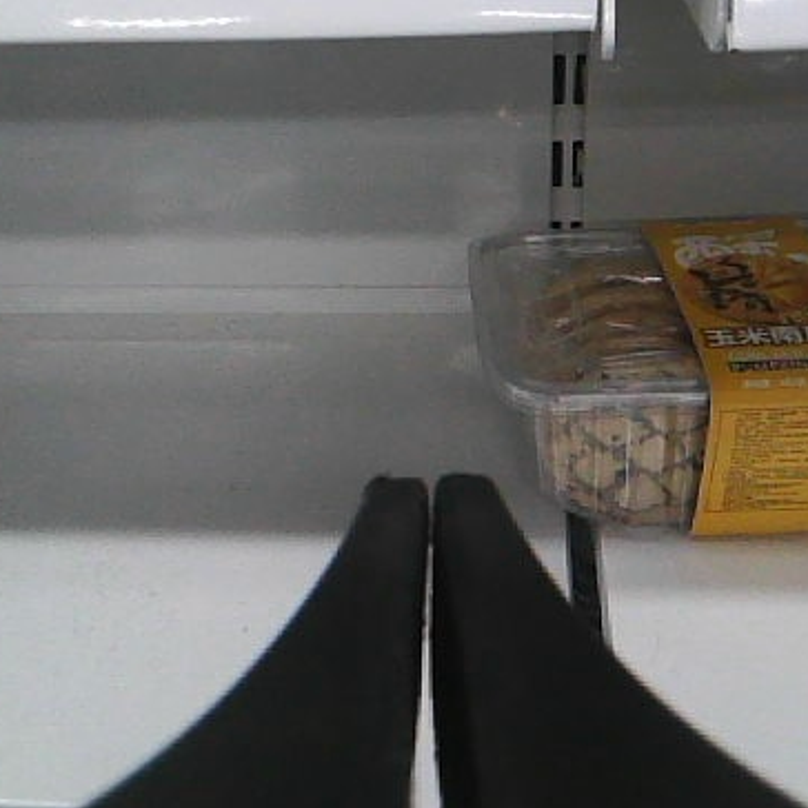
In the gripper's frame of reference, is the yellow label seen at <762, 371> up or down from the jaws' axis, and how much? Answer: 10.8 cm down
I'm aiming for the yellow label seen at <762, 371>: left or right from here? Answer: right
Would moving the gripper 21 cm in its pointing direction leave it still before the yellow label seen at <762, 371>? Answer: yes
